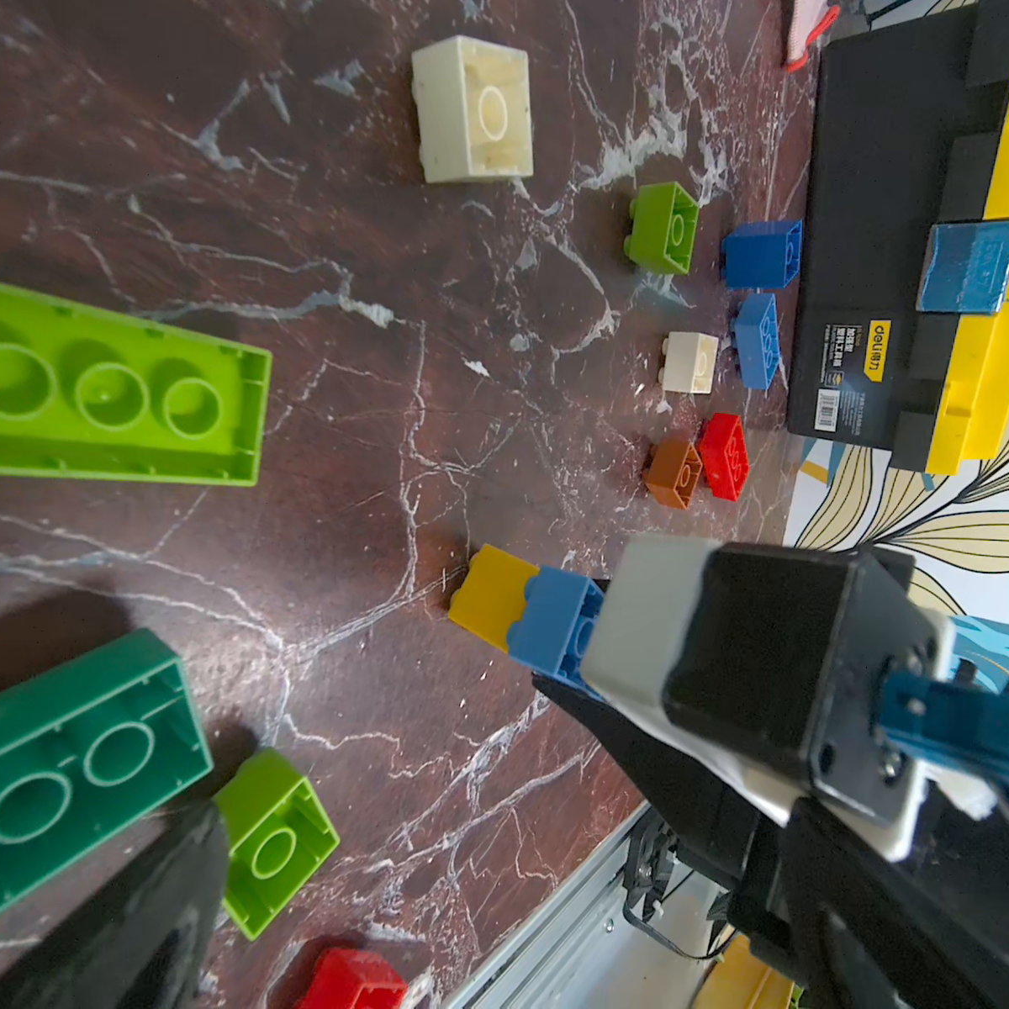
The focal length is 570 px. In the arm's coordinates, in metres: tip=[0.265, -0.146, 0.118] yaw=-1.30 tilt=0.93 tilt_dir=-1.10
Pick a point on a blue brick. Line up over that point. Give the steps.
Blue brick: at (558, 626)
Where the gripper would land: (205, 628)
Gap right in the image ≈ 0.082 m
Gap up in the image ≈ -0.015 m
Image right, in the arm's axes = (cos(yaw), sin(yaw)) = (cos(-1.30), sin(-1.30)) = (0.267, -0.964)
Image up, in the arm's axes = (-sin(yaw), cos(yaw)) = (0.964, 0.267)
Move = gap right · image right + gap up · image up = 0.082 · (0.267, -0.964) + (-0.015) · (0.964, 0.267) = (0.007, -0.083) m
Target = tip + move = (0.265, -0.146) + (0.007, -0.083) = (0.272, -0.229) m
Distance to move = √(0.007² + (-0.083)²) = 0.083 m
Lined up before moving (within 0.02 m)? 0.083 ≥ 0.02, so no
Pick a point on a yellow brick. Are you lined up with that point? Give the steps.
Yellow brick: at (489, 594)
Where the gripper would land: (205, 628)
Gap right in the image ≈ 0.095 m
Gap up in the image ≈ -0.022 m (as if seen from straight overhead; perspective puts the point's pixel above the landing spot)
Image right, in the arm's axes = (cos(yaw), sin(yaw)) = (cos(-1.30), sin(-1.30)) = (0.267, -0.964)
Image up, in the arm's axes = (-sin(yaw), cos(yaw)) = (0.964, 0.267)
Move = gap right · image right + gap up · image up = 0.095 · (0.267, -0.964) + (-0.022) · (0.964, 0.267) = (0.004, -0.097) m
Target = tip + move = (0.265, -0.146) + (0.004, -0.097) = (0.269, -0.243) m
Distance to move = √(0.004² + (-0.097)²) = 0.097 m
Lined up (within 0.02 m)? 0.097 ≥ 0.02, so no
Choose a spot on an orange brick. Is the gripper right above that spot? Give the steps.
Orange brick: at (673, 472)
Where the gripper would land: (205, 628)
Gap right in the image ≈ 0.264 m
Gap up in the image ≈ -0.012 m (as if seen from straight overhead; perspective puts the point's pixel above the landing spot)
Image right, in the arm's axes = (cos(yaw), sin(yaw)) = (cos(-1.30), sin(-1.30)) = (0.267, -0.964)
Image up, in the arm's axes = (-sin(yaw), cos(yaw)) = (0.964, 0.267)
Move = gap right · image right + gap up · image up = 0.264 · (0.267, -0.964) + (-0.012) · (0.964, 0.267) = (0.059, -0.258) m
Target = tip + move = (0.265, -0.146) + (0.059, -0.258) = (0.324, -0.404) m
Distance to move = √(0.059² + (-0.258)²) = 0.265 m
Lined up (within 0.02 m)? 0.265 ≥ 0.02, so no
